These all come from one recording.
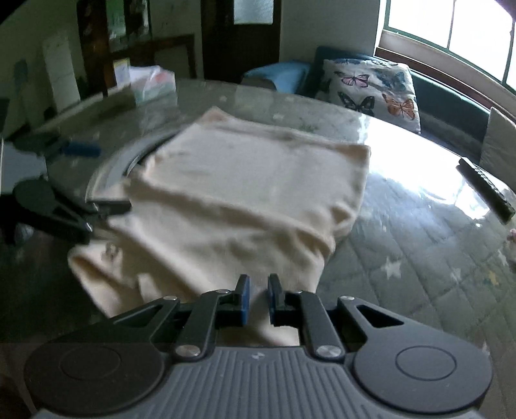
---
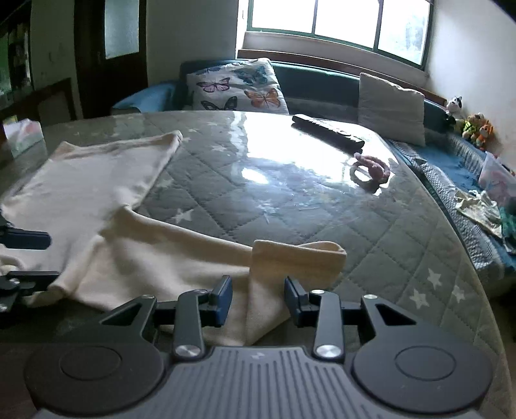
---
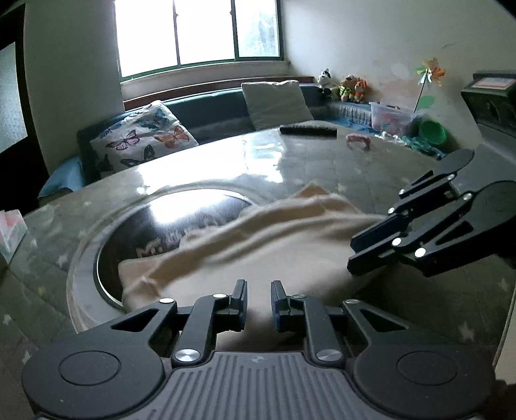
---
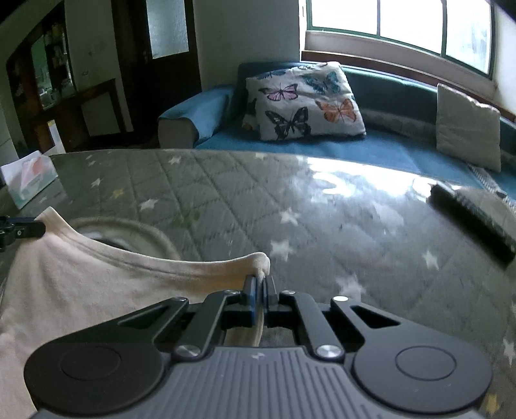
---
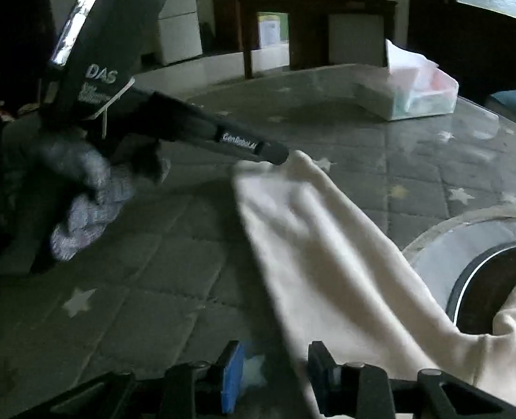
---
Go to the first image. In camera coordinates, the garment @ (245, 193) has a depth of 0.265 meters.
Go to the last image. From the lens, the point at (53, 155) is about 0.166 meters away.
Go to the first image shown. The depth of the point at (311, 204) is 0.253 meters.
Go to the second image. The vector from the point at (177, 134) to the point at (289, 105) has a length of 1.498 meters.
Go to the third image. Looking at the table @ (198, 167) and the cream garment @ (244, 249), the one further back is the table.
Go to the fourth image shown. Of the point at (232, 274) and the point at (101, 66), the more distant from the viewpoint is the point at (101, 66).
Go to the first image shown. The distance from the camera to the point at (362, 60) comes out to 1.201 meters.
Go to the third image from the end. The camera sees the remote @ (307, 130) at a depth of 0.654 meters.
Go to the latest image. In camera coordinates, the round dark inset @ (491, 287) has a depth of 0.203 meters.
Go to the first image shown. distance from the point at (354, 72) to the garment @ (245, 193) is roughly 1.429 meters
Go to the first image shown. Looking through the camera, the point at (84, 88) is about 2.912 meters away.
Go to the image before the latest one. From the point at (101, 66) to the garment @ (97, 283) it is 2.601 meters.
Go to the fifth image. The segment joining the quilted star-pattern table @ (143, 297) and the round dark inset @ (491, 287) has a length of 0.242 meters.
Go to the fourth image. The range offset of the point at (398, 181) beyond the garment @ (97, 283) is 0.114 meters.
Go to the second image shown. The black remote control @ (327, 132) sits 0.431 meters from the camera.
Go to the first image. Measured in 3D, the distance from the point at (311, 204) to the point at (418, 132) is 1.418 meters.
